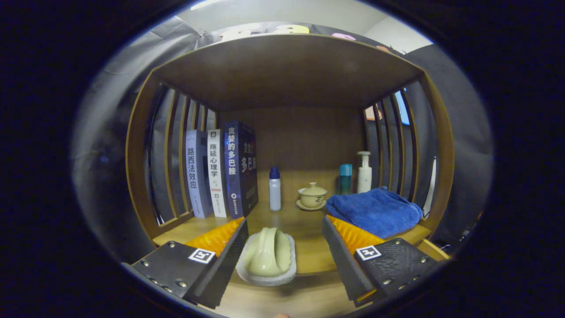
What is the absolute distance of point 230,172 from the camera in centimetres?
31.8

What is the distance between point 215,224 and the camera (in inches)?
11.15

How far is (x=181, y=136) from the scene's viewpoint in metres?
0.276

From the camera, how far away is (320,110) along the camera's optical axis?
0.476 metres

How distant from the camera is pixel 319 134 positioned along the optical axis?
1.578 ft

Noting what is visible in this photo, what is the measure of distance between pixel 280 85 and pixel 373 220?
0.391 metres

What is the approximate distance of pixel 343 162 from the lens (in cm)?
48.4

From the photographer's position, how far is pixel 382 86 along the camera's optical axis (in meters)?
0.259

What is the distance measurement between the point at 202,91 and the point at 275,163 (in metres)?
0.345

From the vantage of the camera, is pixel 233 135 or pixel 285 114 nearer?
pixel 233 135

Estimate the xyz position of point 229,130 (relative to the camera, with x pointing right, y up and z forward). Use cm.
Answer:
(-13.3, 9.4, 31.7)

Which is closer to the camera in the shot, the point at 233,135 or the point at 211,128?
the point at 233,135

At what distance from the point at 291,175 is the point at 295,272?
0.375 m

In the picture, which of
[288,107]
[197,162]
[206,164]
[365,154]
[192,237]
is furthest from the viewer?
[288,107]

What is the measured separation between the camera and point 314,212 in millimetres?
366

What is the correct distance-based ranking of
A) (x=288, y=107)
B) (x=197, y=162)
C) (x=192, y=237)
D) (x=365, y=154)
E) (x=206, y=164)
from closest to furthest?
(x=192, y=237)
(x=197, y=162)
(x=206, y=164)
(x=365, y=154)
(x=288, y=107)

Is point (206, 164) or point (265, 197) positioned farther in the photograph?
point (265, 197)

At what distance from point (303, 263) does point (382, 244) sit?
0.481ft

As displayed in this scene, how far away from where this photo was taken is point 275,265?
12.4 centimetres

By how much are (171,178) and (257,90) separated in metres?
0.326

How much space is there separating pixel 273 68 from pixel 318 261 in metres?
0.405

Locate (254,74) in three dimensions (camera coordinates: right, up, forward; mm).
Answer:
(-67, 227, 251)

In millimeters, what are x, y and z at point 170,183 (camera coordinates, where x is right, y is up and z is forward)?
(-250, -46, 239)
